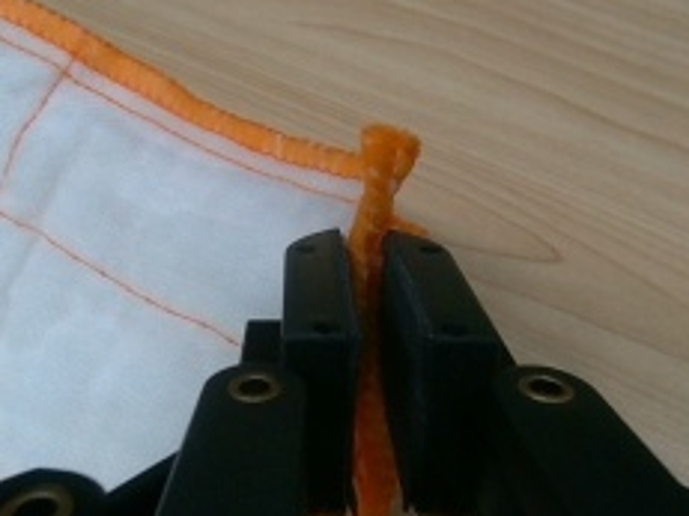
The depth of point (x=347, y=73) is 8 inches.
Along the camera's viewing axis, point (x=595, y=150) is 7 inches out.
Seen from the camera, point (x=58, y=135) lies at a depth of 5 inches.
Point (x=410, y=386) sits 3 inches from the camera.
